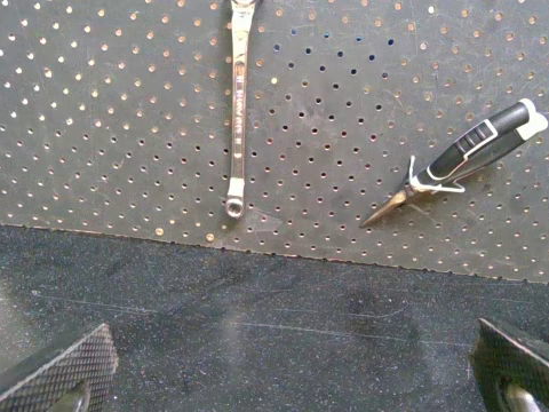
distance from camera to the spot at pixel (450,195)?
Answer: Roughly 34.0 centimeters.
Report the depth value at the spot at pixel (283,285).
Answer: Roughly 34.5 centimeters.
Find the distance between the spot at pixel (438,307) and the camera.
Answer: Roughly 33.3 centimeters.
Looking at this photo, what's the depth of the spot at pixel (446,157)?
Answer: Roughly 28.5 centimeters.
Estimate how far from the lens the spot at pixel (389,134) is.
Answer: Roughly 32.1 centimeters.
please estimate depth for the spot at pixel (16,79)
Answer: Roughly 32.7 centimeters.
